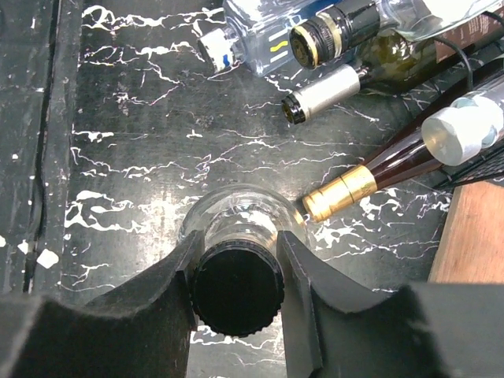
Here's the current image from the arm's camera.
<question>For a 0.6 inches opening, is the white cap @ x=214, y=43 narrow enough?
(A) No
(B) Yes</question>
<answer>A</answer>
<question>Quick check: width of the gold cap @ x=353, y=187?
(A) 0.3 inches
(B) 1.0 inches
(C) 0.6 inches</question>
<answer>B</answer>
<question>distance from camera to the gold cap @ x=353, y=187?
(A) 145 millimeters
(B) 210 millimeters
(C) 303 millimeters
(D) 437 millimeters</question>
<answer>C</answer>
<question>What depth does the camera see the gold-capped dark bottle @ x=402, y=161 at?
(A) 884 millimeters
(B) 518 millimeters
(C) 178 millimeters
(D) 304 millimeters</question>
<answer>D</answer>
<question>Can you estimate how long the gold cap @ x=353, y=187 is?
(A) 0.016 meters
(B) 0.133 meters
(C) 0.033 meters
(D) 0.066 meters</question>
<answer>D</answer>
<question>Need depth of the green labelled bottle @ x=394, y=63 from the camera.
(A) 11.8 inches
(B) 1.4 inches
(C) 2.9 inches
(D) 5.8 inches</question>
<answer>A</answer>
